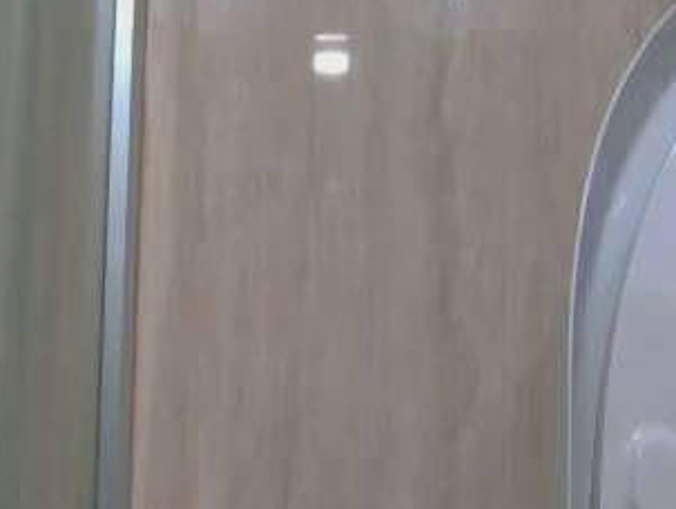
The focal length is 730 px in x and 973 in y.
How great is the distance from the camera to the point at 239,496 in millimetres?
768

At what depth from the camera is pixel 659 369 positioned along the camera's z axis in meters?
0.455

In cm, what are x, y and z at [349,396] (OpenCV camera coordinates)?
(1.0, 11.7, 79.5)

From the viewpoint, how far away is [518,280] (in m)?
0.830

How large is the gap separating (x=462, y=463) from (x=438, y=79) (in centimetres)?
33.2

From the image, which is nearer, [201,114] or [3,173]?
[3,173]

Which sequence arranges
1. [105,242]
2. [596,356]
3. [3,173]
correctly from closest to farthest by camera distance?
[596,356]
[3,173]
[105,242]

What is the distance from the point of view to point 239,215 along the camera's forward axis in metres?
0.830

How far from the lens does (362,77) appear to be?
86.6 centimetres

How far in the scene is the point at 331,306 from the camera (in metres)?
0.814

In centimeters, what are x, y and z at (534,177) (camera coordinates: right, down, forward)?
(22.0, -6.4, 85.1)

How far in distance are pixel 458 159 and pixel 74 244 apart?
429mm

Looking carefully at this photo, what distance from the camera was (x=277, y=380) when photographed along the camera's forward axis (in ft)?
2.610

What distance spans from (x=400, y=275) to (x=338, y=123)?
0.152m

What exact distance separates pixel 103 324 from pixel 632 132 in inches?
20.60

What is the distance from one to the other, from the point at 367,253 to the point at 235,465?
0.231 m

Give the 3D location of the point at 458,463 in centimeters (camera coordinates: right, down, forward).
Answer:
(12.9, 17.2, 79.0)

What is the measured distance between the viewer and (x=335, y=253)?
0.826 metres

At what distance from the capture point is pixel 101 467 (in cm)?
73.5

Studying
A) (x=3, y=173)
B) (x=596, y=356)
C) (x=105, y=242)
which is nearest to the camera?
(x=596, y=356)

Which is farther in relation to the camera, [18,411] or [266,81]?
[266,81]

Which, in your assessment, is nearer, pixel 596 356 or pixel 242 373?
pixel 596 356

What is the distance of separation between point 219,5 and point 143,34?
0.305ft
